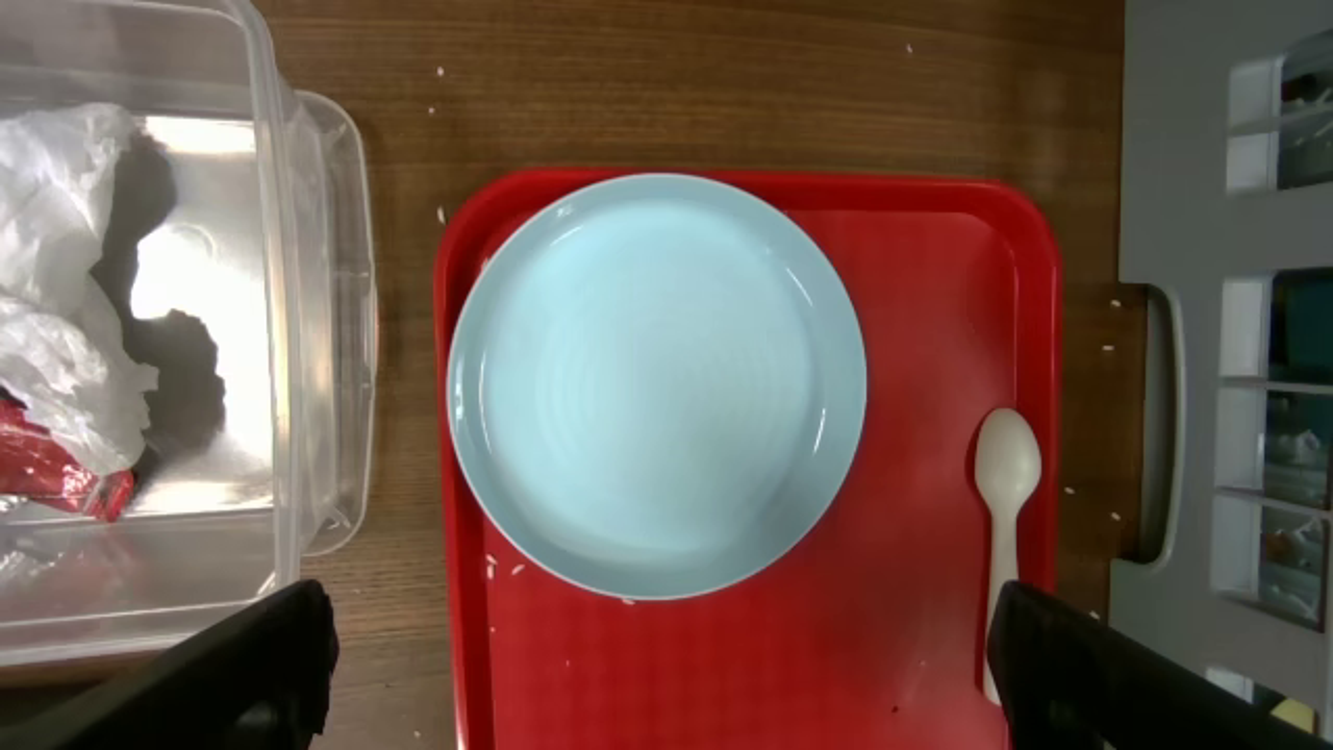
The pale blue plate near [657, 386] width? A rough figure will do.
Roughly 186 millimetres.

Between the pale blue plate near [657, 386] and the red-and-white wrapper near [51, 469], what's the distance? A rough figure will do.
Roughly 236 millimetres.

